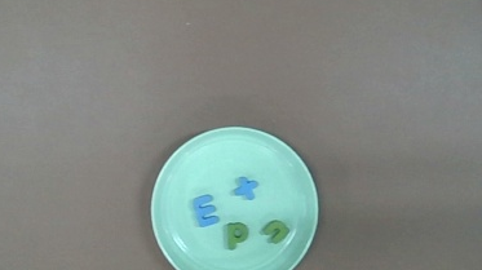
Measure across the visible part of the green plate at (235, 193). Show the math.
Actual size ≈ 20.0 cm
Edges: (151, 209), (317, 209)
Size in pixels = 317 - 151 = 166 px
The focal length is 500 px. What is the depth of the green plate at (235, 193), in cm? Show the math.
Distance = focal length * actual size / size in pixels = 500 * 20.0 / 166 = 60.2 cm
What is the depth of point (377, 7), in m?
0.629
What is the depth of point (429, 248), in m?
0.634
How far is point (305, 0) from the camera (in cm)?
62.8
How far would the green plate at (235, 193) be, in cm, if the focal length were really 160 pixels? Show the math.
Distance = focal length * actual size / size in pixels = 160 * 20.0 / 166 = 19.3 cm
